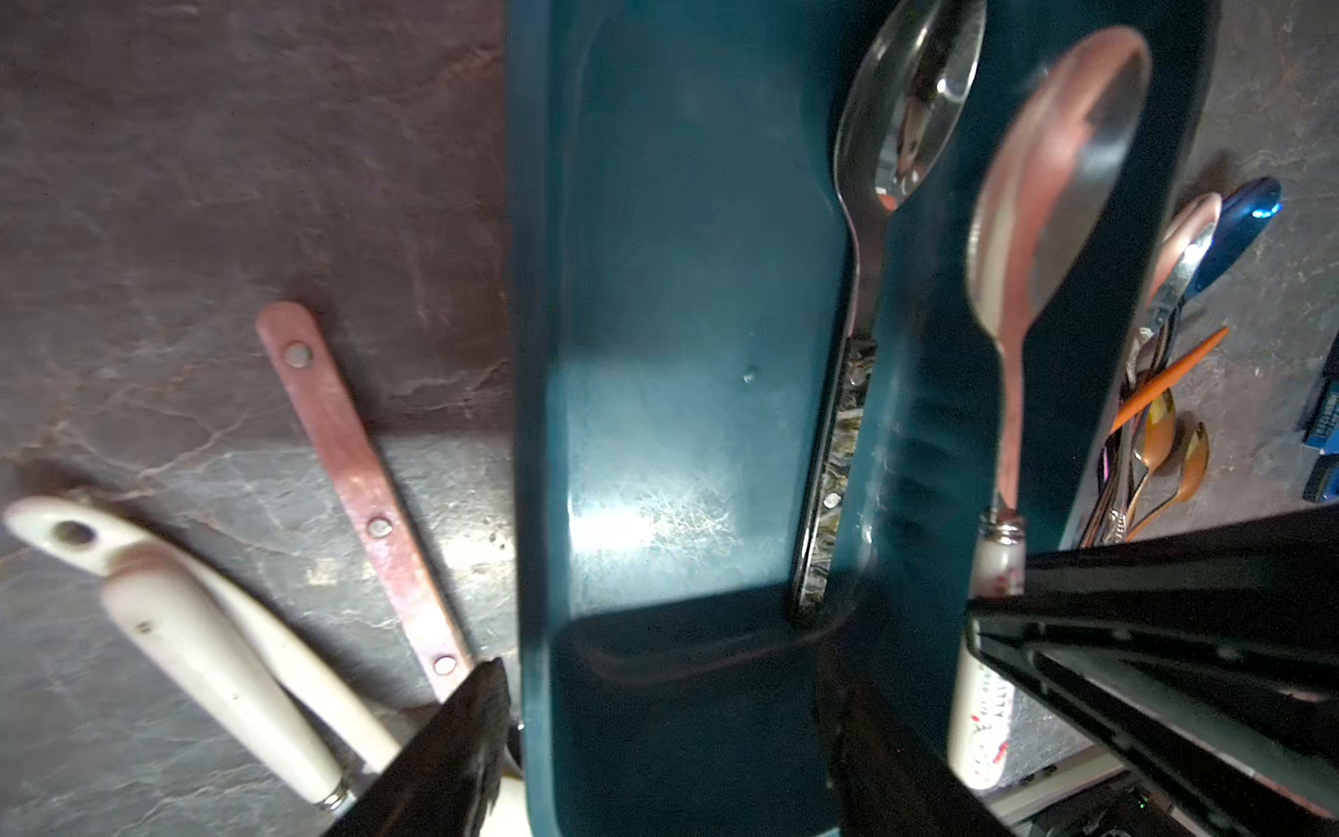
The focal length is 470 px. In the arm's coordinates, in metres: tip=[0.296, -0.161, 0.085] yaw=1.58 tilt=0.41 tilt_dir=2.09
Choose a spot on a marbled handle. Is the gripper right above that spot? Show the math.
Marbled handle: at (833, 464)
Going straight down, the gripper lands at: (591, 521)
Gap right in the picture ≈ 0.089 m
Gap up in the picture ≈ 0.010 m
Picture right, in the arm's axes = (cos(yaw), sin(yaw)) = (cos(1.58), sin(1.58)) = (-0.009, 1.000)
Picture up, in the arm's axes = (-sin(yaw), cos(yaw)) = (-1.000, -0.009)
Move = gap right × picture right + gap up × picture up = 0.089 × (-0.009, 1.000) + 0.010 × (-1.000, -0.009) = (-0.011, 0.089) m
New position = tip + move = (0.296, -0.161) + (-0.011, 0.089) = (0.285, -0.072) m
Length of the move = √((-0.011)² + 0.089²) = 0.090 m
Lined up (within 0.02 m)? 0.090 ≥ 0.02, so no
